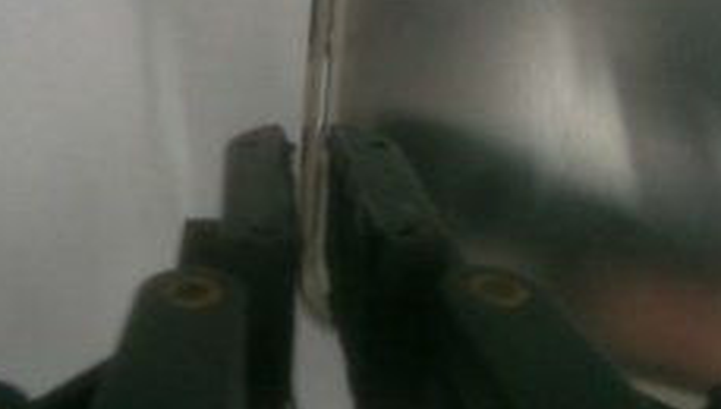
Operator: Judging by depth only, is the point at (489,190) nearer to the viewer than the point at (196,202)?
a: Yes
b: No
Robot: a
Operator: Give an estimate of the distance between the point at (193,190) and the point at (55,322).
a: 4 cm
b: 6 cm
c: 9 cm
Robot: a
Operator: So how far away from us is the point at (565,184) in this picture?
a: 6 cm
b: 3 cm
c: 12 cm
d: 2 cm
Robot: c
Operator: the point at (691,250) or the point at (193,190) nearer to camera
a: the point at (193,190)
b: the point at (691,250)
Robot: b
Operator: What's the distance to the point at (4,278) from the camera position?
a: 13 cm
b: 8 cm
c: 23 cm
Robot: a
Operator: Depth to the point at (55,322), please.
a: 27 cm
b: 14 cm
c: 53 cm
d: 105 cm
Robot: b
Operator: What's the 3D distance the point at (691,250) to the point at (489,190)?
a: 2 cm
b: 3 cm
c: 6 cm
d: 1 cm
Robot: b
